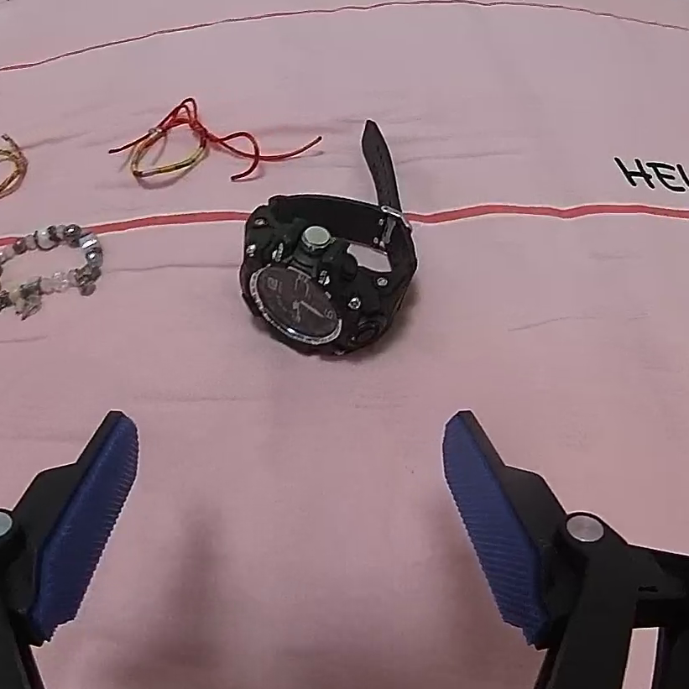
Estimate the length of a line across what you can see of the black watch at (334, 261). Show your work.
Physical size ≈ 7.4 cm
Opposite edges: (259, 319), (400, 211)
Size in pixels = √((400 − 259)² + (319 − 211)²) = 178 px
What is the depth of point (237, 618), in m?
0.143
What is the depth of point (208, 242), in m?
0.240
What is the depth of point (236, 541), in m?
0.159
